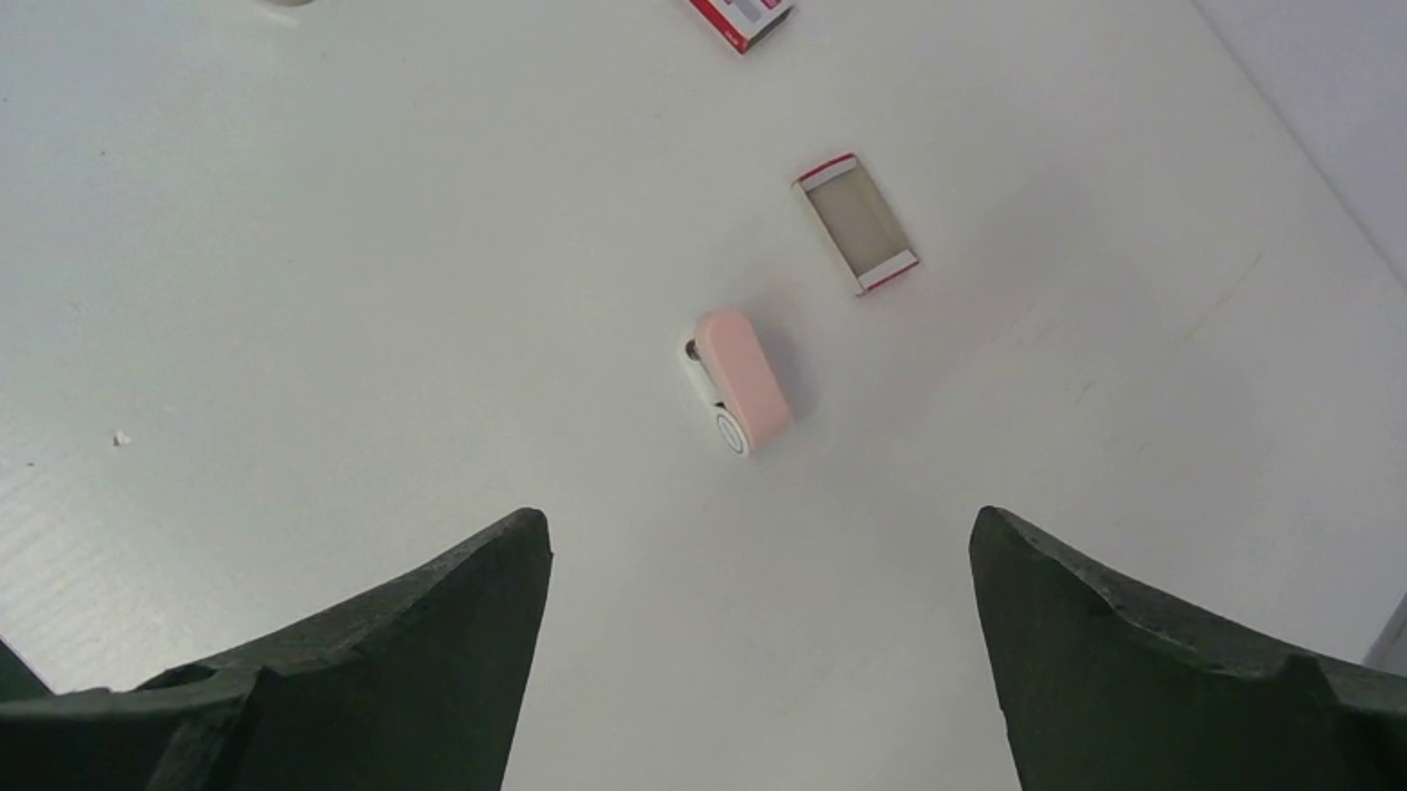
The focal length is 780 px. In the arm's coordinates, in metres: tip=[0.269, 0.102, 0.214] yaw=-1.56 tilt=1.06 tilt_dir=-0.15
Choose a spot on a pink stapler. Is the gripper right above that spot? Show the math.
Pink stapler: at (743, 381)
Going straight down, the gripper lands at: (637, 540)
Error right in the picture ≈ 0.041 m
Error up in the picture ≈ 0.069 m
Picture right, in the arm's axes = (cos(yaw), sin(yaw)) = (cos(-1.56), sin(-1.56)) = (0.011, -1.000)
Picture up, in the arm's axes = (-sin(yaw), cos(yaw)) = (1.000, 0.011)
Move = error right × picture right + error up × picture up = 0.041 × (0.011, -1.000) + 0.069 × (1.000, 0.011) = (0.069, -0.040) m
Goal = tip + move = (0.269, 0.102) + (0.069, -0.040) = (0.338, 0.062) m
Distance to move = √(0.069² + (-0.040)²) = 0.080 m
Lined up (within 0.02 m)? 0.080 ≥ 0.02, so no
